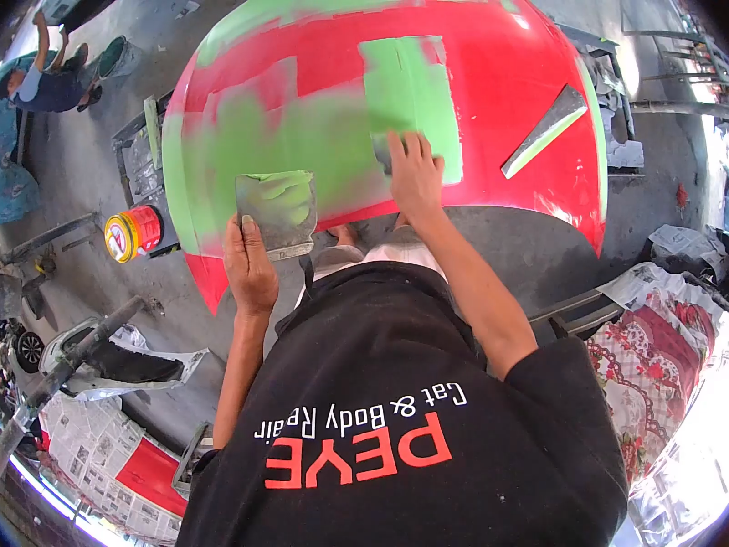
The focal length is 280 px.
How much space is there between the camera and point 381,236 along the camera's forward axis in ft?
4.679

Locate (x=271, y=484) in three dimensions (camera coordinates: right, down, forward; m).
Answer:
(-0.074, 0.169, 0.169)

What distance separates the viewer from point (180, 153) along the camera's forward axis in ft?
1.841

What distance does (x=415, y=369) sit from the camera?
0.262 metres

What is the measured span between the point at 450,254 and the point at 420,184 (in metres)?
0.123

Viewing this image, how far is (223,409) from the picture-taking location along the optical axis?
32.9 cm

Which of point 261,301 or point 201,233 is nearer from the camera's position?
point 261,301

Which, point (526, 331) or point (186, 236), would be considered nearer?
point (526, 331)

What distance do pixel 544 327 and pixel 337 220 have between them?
110.2 centimetres

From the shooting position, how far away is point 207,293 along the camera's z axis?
79.1 cm

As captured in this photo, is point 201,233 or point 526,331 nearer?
point 526,331

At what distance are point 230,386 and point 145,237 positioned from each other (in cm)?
61.0

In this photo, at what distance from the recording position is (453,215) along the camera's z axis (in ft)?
4.481

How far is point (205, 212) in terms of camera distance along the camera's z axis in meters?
0.632

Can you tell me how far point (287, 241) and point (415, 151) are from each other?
25.8 centimetres

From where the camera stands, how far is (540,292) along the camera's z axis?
1.466 meters

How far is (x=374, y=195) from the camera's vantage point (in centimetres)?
56.4

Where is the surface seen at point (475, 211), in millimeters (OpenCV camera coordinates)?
(570, -320, 1342)

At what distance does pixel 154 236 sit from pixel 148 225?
0.061 m

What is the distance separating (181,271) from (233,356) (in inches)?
66.67

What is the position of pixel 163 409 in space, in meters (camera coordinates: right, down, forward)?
(-2.109, 1.424, 2.129)
